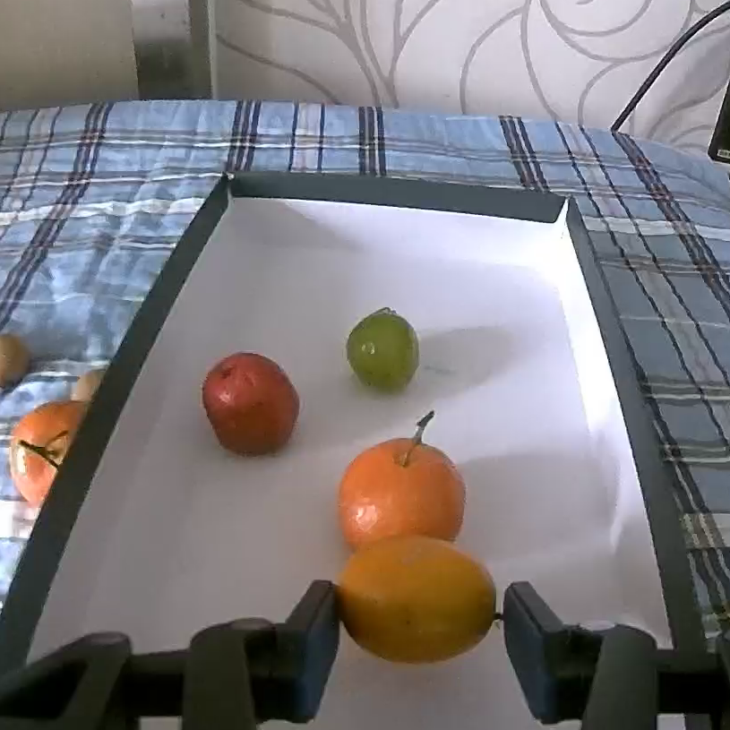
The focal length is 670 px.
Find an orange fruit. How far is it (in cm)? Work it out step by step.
Position in the image: (399, 488)
Edge pixels: (339, 519), (456, 470)
Size in pixels = √((456 - 339)² + (519 - 470)²) = 127 px
Real size ≈ 3.7 cm
Depth = focal length · real size / size in pixels = 670 · 3.7 / 127 = 19.5 cm
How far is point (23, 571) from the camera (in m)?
0.150
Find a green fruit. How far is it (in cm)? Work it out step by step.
Position in the image: (384, 351)
Edge pixels: (357, 324), (410, 378)
Size in pixels = √((410 - 357)² + (378 - 324)²) = 76 px
Real size ≈ 2.9 cm
Depth = focal length · real size / size in pixels = 670 · 2.9 / 76 = 25.6 cm
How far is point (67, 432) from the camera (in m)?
0.198
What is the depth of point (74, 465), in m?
0.179
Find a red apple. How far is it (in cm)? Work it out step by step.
Position in the image: (250, 399)
Edge pixels: (227, 356), (274, 450)
Size in pixels = √((274 - 227)² + (450 - 356)²) = 105 px
Real size ≈ 3.5 cm
Depth = focal length · real size / size in pixels = 670 · 3.5 / 105 = 22.3 cm
